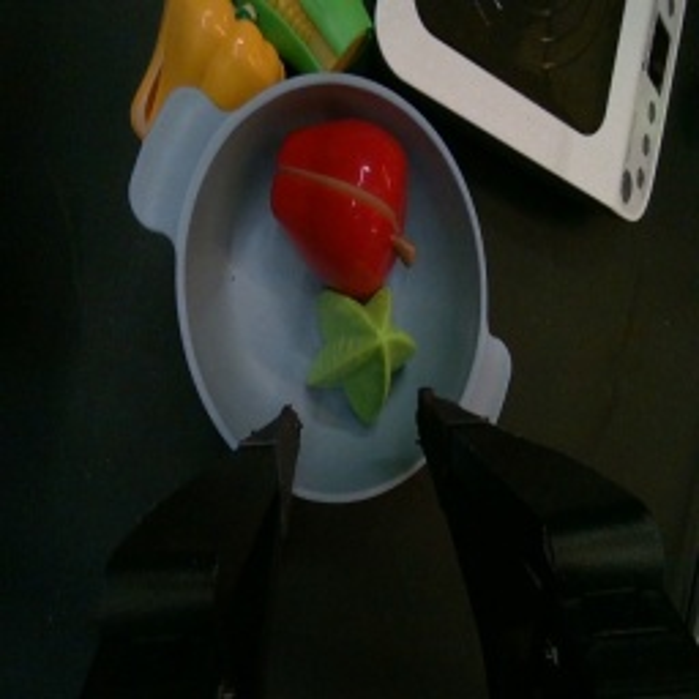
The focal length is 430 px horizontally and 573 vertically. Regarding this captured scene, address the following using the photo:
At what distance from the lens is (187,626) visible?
0.225 feet

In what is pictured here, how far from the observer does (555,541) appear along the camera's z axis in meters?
0.072

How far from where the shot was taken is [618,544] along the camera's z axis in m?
0.072

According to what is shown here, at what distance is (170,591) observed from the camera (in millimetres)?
69

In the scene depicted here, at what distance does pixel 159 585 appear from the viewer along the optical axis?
0.227 ft

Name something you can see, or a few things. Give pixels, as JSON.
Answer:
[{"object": "pale bowl", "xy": [195, 260]}, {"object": "red toy fruit", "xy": [342, 200]}]
